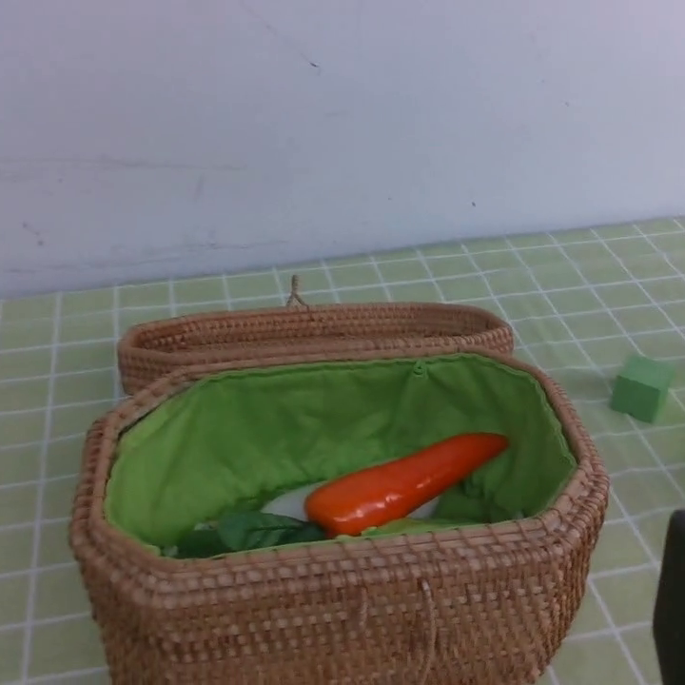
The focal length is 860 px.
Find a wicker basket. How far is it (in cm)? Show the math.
Pixel: (441, 607)
Opposite edges: (72, 514), (604, 514)
Size in the image = 604 - 72 = 532 px
Actual size ≈ 25.7 cm
Depth = focal length * actual size / size in the image = 860 * 25.7 / 532 = 41.5 cm
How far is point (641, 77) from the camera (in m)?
0.84
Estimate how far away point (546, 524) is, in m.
0.41
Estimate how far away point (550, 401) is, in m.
0.47
